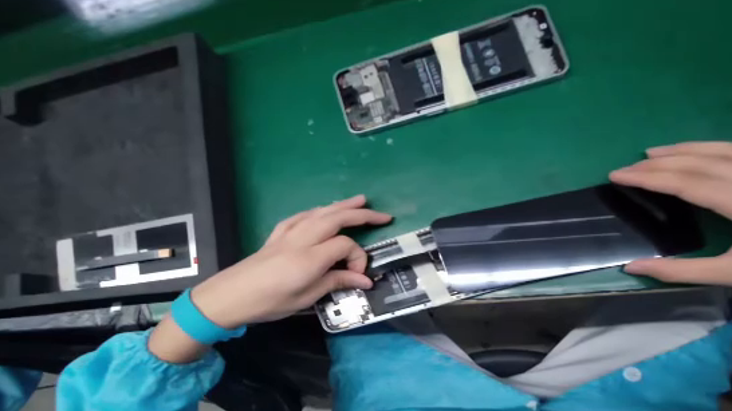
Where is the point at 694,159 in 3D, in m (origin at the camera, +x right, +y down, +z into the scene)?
(0.200, -0.035, 0.274)

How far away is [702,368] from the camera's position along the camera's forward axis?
0.413 m

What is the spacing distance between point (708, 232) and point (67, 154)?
1.823 feet

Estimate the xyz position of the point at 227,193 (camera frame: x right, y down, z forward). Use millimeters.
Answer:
(-121, -12, 383)

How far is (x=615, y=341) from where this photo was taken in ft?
1.526

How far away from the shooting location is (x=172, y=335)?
0.882ft

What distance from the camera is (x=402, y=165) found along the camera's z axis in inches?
14.10

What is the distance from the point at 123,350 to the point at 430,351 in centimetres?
33.6

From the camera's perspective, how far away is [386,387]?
46.0cm

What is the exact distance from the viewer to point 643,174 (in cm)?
27.9

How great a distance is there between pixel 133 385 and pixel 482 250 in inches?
47.37

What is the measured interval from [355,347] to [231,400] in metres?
0.177

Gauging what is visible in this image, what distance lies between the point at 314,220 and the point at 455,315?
2.485 ft

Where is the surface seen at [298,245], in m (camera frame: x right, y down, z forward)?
(-0.047, 0.037, 0.287)

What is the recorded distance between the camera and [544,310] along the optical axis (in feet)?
2.977

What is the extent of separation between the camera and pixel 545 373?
0.454 metres

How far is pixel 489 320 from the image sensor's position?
3.043 feet

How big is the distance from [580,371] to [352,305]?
314mm
